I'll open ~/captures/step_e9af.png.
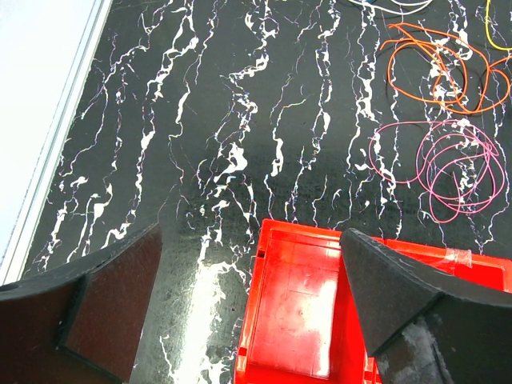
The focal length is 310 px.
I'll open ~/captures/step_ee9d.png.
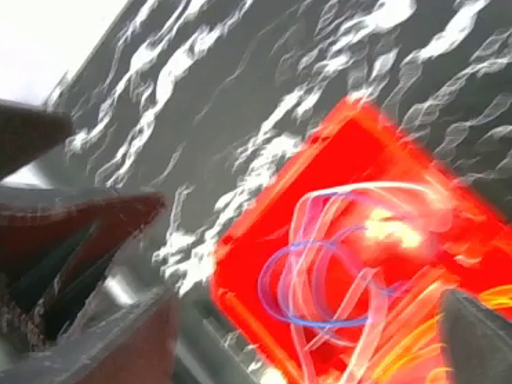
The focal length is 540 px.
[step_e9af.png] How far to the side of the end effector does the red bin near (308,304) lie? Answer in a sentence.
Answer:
For the fingers to line up with the red bin near (308,304), the hand should shift 61 millimetres right.
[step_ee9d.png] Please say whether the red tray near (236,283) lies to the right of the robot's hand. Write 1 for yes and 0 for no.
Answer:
0
